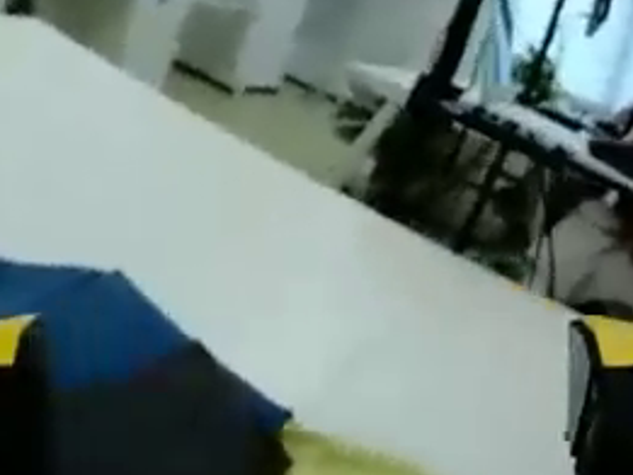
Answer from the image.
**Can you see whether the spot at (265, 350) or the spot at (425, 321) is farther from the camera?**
the spot at (425, 321)

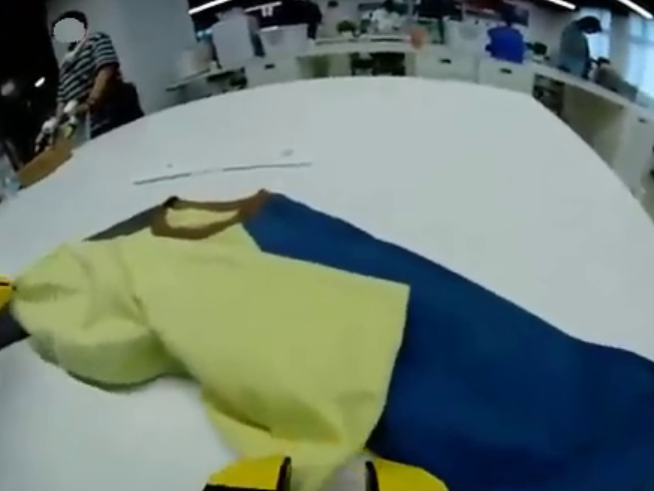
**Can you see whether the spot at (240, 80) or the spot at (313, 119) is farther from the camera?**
the spot at (240, 80)

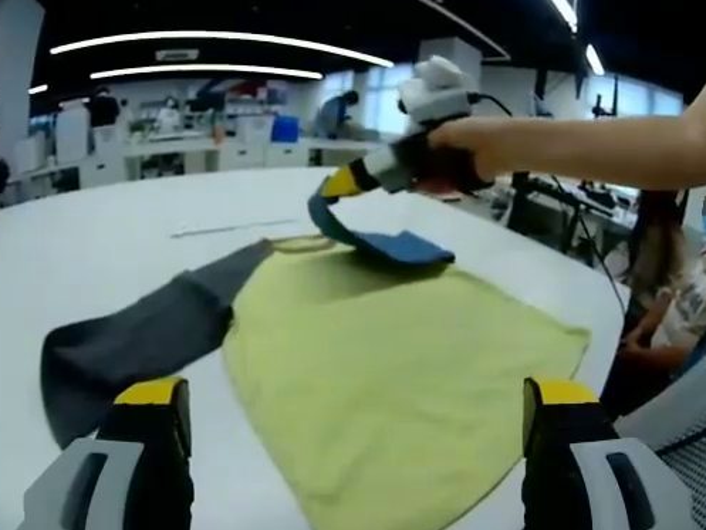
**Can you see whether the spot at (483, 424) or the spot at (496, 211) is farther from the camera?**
the spot at (496, 211)

